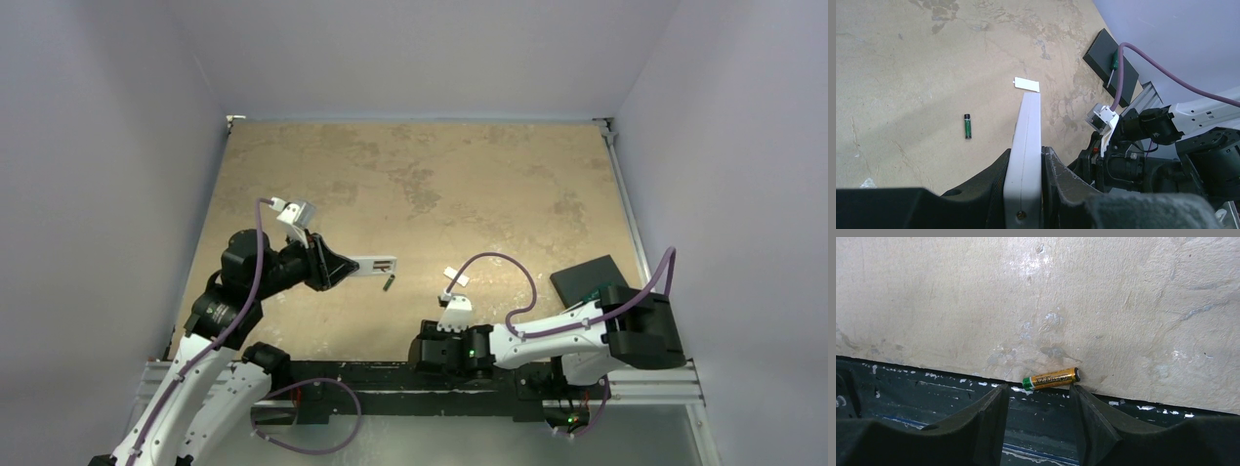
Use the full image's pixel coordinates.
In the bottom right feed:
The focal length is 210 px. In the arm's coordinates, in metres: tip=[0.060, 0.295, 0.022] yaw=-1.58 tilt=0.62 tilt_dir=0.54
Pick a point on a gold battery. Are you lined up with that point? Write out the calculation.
Gold battery: at (1051, 378)
Going straight down, the gripper lands at: (1042, 387)
Offset right in the picture ~ 0.007 m
Offset up in the picture ~ 0.007 m
Picture right, in the arm's axes = (cos(yaw), sin(yaw)) = (cos(-1.58), sin(-1.58)) = (-0.009, -1.000)
Picture up, in the arm's axes = (-sin(yaw), cos(yaw)) = (1.000, -0.009)
Move = offset right * picture right + offset up * picture up = 0.007 * (-0.009, -1.000) + 0.007 * (1.000, -0.009) = (0.007, -0.007) m
Goal = tip + move = (0.060, 0.295) + (0.007, -0.007) = (0.067, 0.288) m
Length of the move = sqrt(0.007**2 + (-0.007)**2) = 0.010 m
Lined up (within 0.02 m)? 0.010 < 0.02, so yes
